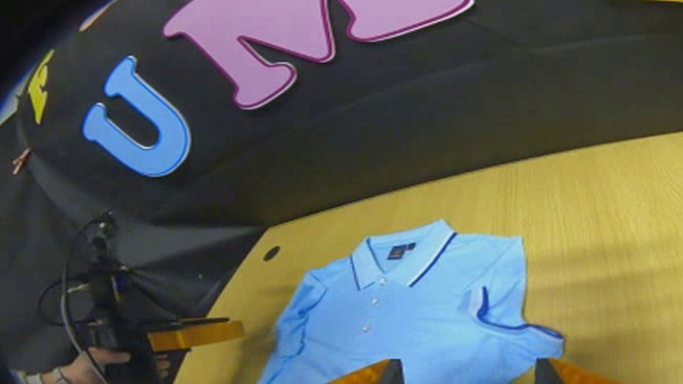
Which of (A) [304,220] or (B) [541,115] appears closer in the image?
(B) [541,115]

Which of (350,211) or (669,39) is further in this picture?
(350,211)

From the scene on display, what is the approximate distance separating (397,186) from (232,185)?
36.6cm

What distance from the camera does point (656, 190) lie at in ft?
0.93

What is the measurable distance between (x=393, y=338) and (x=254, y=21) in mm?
519

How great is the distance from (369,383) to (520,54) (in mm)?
441

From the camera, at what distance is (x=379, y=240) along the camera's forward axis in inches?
22.32

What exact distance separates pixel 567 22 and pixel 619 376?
457mm

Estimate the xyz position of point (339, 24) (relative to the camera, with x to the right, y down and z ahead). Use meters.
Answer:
(-0.023, -0.249, 0.398)

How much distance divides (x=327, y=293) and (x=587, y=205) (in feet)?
1.42

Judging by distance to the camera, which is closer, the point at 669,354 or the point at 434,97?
the point at 669,354

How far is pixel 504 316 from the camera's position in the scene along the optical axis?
289mm

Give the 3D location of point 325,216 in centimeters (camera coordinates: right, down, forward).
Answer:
(-4.0, 6.4, 81.4)

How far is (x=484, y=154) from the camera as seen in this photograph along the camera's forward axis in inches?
20.69

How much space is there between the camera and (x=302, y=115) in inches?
21.38

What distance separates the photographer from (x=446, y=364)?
291 mm

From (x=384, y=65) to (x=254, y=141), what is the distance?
29.2 centimetres

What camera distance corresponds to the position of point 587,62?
1.085ft

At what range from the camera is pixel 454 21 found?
14.03 inches

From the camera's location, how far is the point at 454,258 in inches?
16.50

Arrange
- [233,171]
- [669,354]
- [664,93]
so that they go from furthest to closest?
[233,171], [664,93], [669,354]

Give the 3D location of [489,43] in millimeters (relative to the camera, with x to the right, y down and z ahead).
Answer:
(168, -225, 364)

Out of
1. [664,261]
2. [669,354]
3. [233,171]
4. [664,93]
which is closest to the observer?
[669,354]
